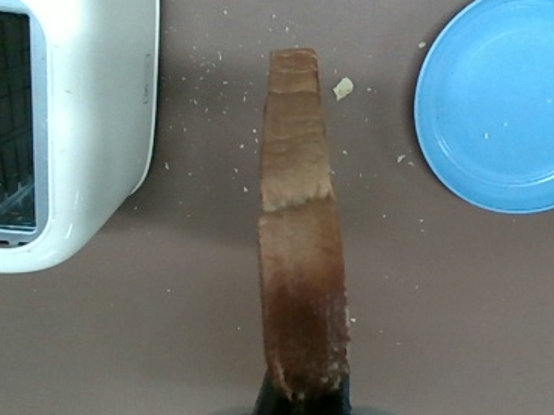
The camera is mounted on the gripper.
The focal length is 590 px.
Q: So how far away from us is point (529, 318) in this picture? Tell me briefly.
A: 56 centimetres or so.
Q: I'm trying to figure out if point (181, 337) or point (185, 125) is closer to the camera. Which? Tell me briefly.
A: That's point (185, 125).
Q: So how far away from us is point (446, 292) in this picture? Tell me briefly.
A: That's 56 centimetres.
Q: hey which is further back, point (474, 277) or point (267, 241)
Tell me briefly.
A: Farther: point (474, 277)
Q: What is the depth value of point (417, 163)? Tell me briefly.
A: Its depth is about 51 centimetres.
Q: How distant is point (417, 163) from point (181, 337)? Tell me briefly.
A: 28 centimetres
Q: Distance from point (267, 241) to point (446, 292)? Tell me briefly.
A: Roughly 46 centimetres.
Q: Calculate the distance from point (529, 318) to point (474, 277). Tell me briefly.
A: Estimated: 8 centimetres.
